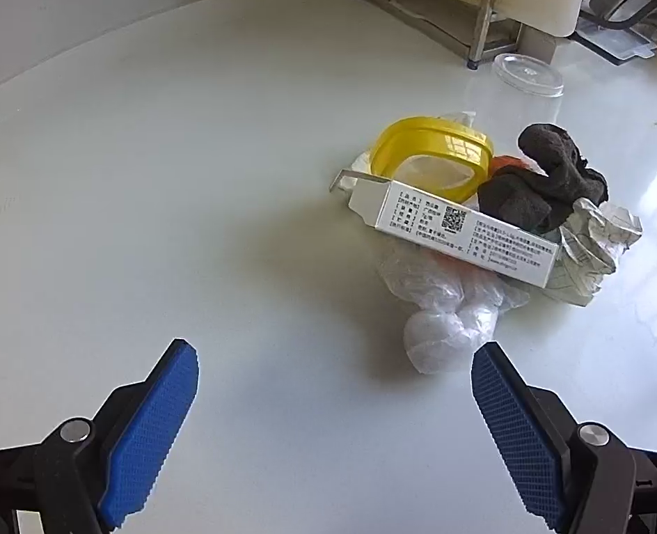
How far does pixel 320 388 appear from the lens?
21.8 cm

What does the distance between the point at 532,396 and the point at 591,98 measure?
434mm

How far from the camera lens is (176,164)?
30.3 cm

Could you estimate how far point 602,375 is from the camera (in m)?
0.218

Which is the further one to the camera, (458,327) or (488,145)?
(488,145)

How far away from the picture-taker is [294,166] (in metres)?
0.303

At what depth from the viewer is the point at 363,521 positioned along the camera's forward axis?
181 mm

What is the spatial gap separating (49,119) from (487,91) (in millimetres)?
434

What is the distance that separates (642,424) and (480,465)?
4.54 inches

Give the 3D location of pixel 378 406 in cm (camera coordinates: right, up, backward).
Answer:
(2.6, -7.3, -21.3)

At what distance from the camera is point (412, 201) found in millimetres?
201

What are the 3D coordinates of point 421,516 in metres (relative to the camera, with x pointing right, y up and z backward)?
(0.045, -0.124, -0.181)

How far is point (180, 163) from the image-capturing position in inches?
11.93

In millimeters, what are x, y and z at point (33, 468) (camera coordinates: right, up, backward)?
(-61, -43, -66)

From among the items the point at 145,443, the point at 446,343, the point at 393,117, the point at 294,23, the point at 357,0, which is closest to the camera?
the point at 145,443

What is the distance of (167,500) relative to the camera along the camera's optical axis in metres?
0.182

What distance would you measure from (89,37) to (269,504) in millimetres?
457

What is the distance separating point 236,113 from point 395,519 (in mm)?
316

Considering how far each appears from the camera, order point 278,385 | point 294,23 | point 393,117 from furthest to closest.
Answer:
point 294,23 > point 393,117 > point 278,385

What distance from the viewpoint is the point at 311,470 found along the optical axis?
0.637ft

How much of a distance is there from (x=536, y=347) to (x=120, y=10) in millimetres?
487

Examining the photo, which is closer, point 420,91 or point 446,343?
point 446,343
